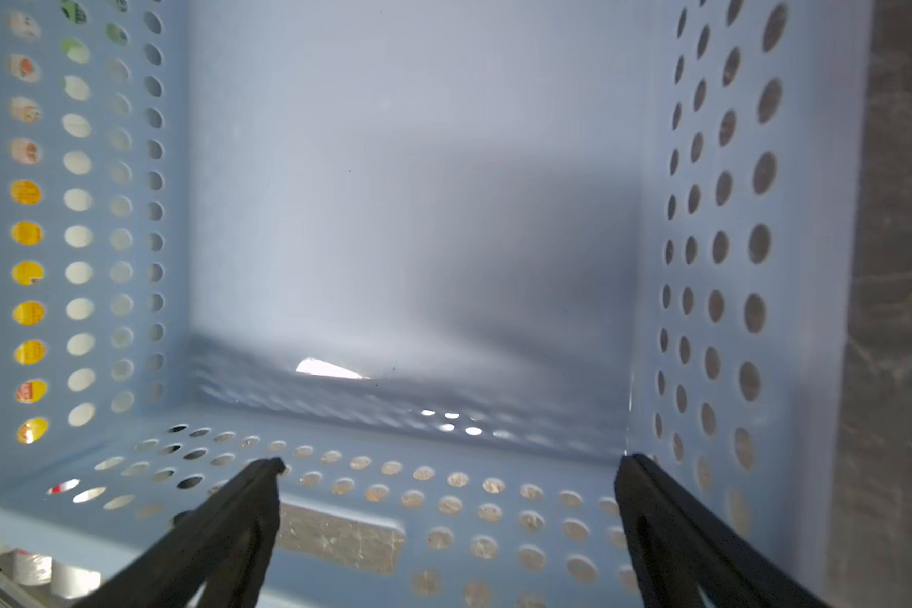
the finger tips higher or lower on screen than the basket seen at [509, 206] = lower
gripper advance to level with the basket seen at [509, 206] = 9.3 centimetres
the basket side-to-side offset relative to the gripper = right: 2.8 centimetres
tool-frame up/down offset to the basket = up: 5.0 centimetres
